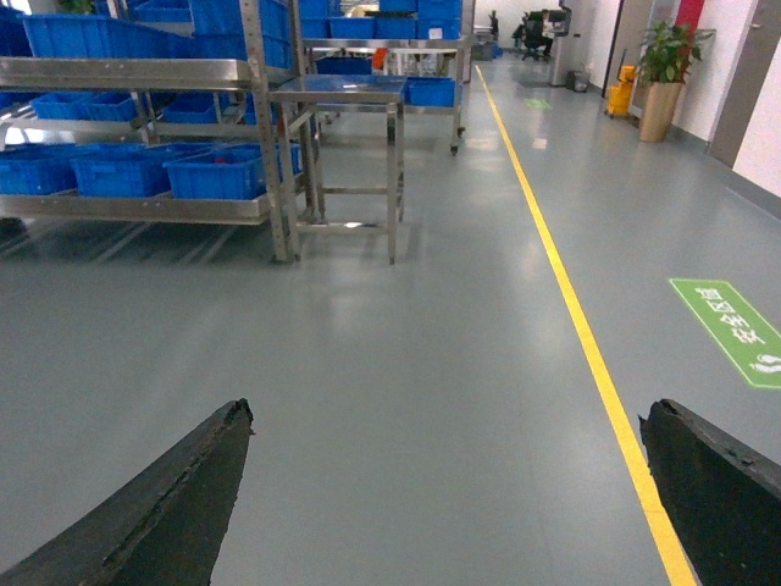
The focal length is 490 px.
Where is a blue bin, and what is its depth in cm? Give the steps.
Position in the image: (223, 173)
Edges: (171, 184), (261, 169)
Apparent span = sqrt((261 - 171)**2 + (184 - 169)**2) = 91 px
Real span ~ 38.3 cm
Distance = focal length * real span / apparent span = 490 * 38.3 / 91 = 206.2 cm
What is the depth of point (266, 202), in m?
2.185
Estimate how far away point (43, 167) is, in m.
2.121
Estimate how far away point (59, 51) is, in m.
1.878
